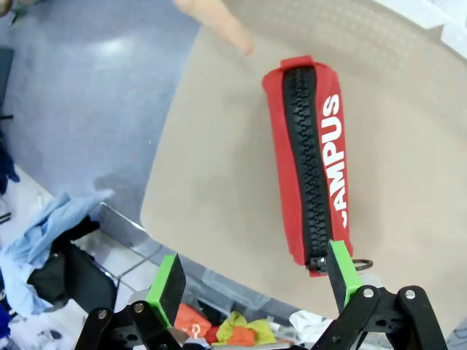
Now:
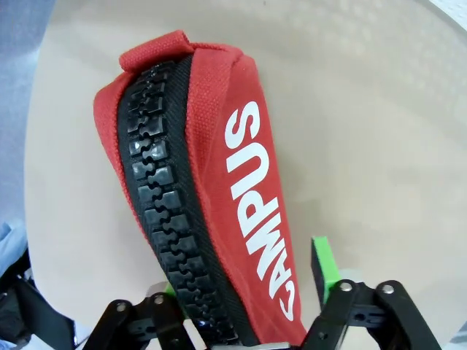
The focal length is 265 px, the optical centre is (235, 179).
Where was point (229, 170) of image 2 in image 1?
[322, 126]
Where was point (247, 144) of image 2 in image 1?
[331, 116]
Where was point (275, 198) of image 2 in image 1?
[342, 152]
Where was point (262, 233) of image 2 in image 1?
[333, 169]
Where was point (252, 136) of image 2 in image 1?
[334, 113]
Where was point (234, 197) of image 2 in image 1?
[322, 142]
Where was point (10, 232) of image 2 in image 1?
[69, 202]
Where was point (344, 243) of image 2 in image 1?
[380, 198]
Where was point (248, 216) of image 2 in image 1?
[328, 155]
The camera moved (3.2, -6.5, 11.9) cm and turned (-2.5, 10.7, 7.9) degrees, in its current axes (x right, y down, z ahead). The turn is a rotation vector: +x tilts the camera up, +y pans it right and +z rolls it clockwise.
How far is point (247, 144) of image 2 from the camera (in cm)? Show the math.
In image 1: (331, 116)
Lens distortion: too large to triangulate
Depth ≈ 14.0 cm
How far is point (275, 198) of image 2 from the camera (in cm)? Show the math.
In image 1: (342, 152)
Lens distortion: too large to triangulate
Depth ≈ 16.4 cm
